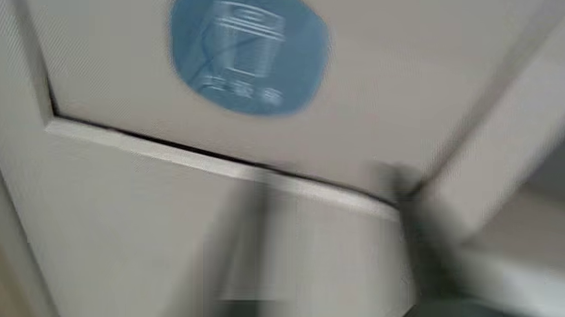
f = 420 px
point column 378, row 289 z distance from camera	40.7 cm.
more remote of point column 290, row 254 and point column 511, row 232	Point column 511, row 232.
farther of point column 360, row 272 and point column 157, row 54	Point column 360, row 272.
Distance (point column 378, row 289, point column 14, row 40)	35.9 cm.
